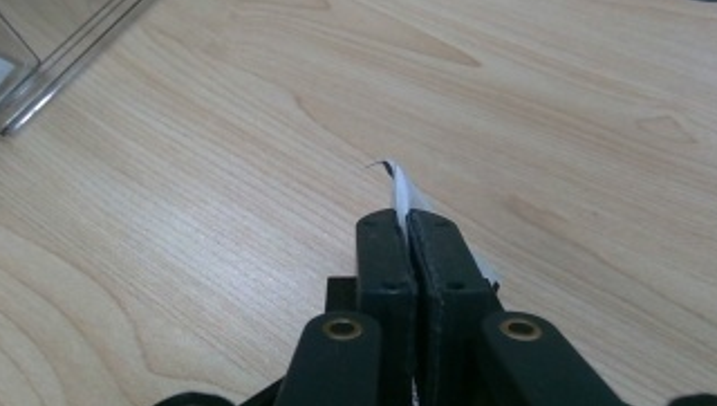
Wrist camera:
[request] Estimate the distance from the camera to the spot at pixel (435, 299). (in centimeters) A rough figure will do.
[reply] 8 cm or so.
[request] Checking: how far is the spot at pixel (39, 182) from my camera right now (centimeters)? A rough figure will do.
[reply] Roughly 18 cm.
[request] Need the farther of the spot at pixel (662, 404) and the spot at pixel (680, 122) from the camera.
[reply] That's the spot at pixel (680, 122).
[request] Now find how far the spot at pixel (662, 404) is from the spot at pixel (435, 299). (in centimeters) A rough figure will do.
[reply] Roughly 10 cm.
